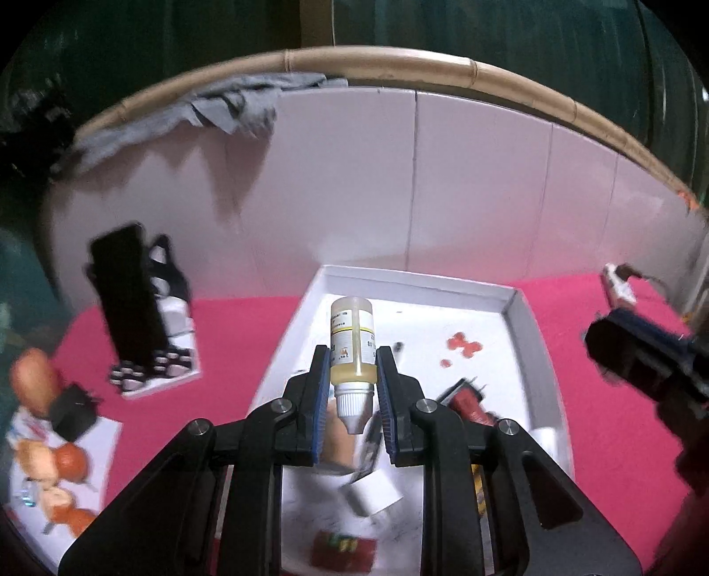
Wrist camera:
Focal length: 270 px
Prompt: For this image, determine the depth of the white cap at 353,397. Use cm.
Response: 10.2 centimeters.

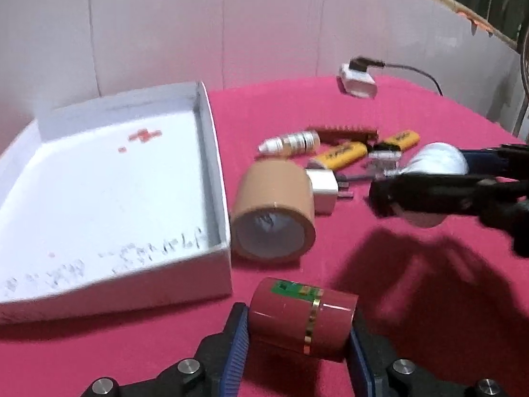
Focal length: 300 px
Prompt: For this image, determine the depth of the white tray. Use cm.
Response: 19.1 centimeters.

